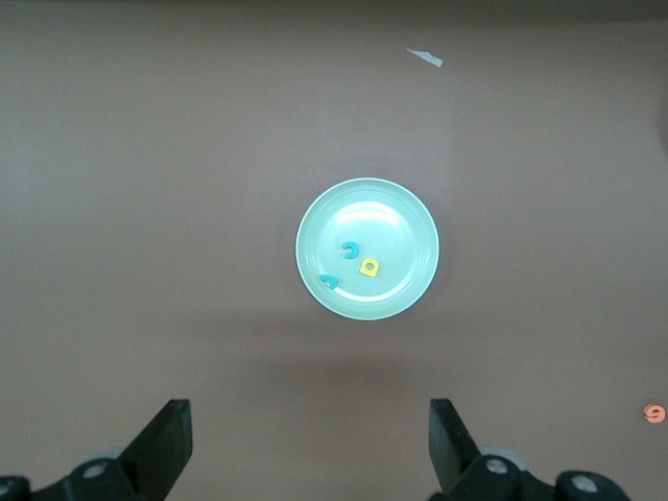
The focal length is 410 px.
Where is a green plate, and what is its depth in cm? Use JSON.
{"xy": [367, 235], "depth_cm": 57.8}
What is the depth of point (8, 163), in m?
0.592
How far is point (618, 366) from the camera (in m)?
0.583
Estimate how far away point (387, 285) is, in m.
0.580
